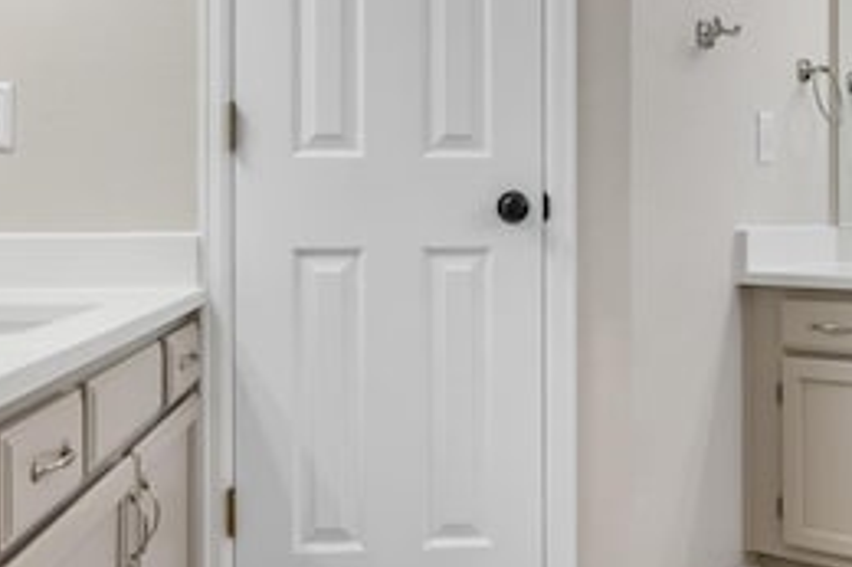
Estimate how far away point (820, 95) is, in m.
2.707
